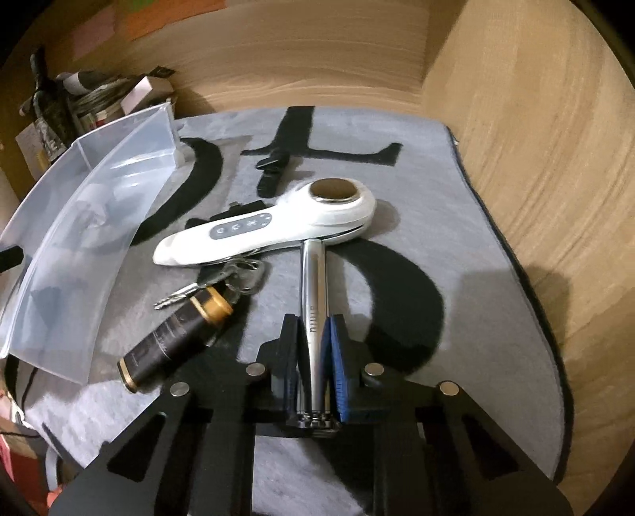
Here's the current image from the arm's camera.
Input: Depth estimate for the surface at x=256, y=98, please.
Output: Around 34.1 cm.
Input: What depth would a depth sensor at the camera report for the surface at x=310, y=304?
Output: I'd say 12.0 cm.
Input: The surface at x=278, y=68: less than 24 cm from camera?
Output: no
Input: Compared to the surface at x=376, y=246, how much farther from the lens is the surface at x=279, y=197?
Output: About 3.2 cm further away.
Input: Check if the surface at x=205, y=143 is closer to camera than the surface at x=167, y=138.
Output: no
Input: What's the spatial distance between the surface at x=278, y=68 and the surface at x=279, y=197?
Output: approx 28.3 cm
